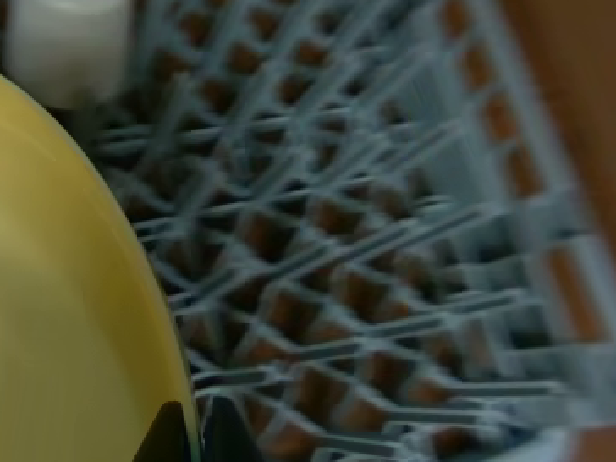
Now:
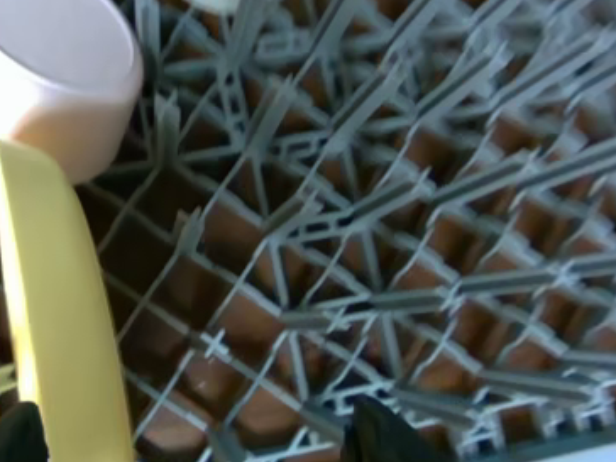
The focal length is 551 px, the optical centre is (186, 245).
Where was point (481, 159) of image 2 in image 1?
[302, 238]
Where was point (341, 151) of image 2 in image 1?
[180, 235]
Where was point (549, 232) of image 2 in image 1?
[368, 298]
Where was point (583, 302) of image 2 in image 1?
[399, 360]
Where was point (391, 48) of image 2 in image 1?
[220, 139]
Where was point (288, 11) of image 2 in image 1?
[128, 110]
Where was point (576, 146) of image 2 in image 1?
[381, 223]
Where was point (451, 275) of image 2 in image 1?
[288, 345]
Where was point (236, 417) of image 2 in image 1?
out of view
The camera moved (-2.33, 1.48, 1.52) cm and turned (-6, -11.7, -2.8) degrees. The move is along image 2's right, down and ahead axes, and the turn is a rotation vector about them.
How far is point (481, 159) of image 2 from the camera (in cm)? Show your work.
Match in image 1: (302, 238)
Lens distortion: small
With the camera's turn undone = (302, 238) rotated by (6, 11.7, 2.8) degrees = (430, 186)
Disparity in x = 430 - 481 = -51 px
Pixels from centre = 430 - 186 = 244 px
Depth = (focal length · move right - pixels from centre · move ahead) / disparity = (551 · (-2.33) - 244 · 1.52) / (-51) = (-1283.83 - 370.88) / (-51) = -1654.71 / (-51) = 32.4 cm
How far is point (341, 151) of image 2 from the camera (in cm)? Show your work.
Match in image 1: (180, 235)
Lens distortion: small
With the camera's turn undone = (180, 235) rotated by (6, 11.7, 2.8) degrees = (296, 179)
Disparity in x = 296 - 341 = -45 px
Pixels from centre = 296 - 186 = 110 px
Depth = (focal length · move right - pixels from centre · move ahead) / disparity = (551 · (-2.33) - 110 · 1.52) / (-45) = (-1283.83 - 167.2) / (-45) = -1451.03 / (-45) = 32.2 cm
